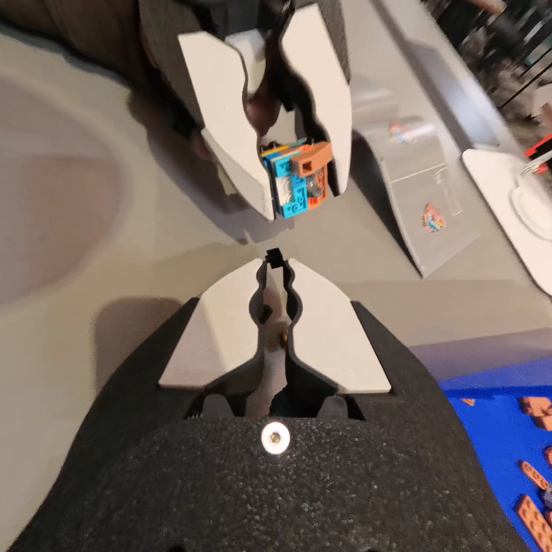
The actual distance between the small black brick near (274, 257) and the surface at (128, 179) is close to twelve centimetres.
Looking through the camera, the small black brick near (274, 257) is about fourteen centimetres away.
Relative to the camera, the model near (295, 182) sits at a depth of thirteen centimetres.
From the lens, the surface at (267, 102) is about sixteen centimetres away.
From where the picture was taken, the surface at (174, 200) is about seventeen centimetres away.
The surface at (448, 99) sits thirty-nine centimetres from the camera.
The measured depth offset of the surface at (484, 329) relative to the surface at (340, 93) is ten centimetres.
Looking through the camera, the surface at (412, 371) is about seven centimetres away.
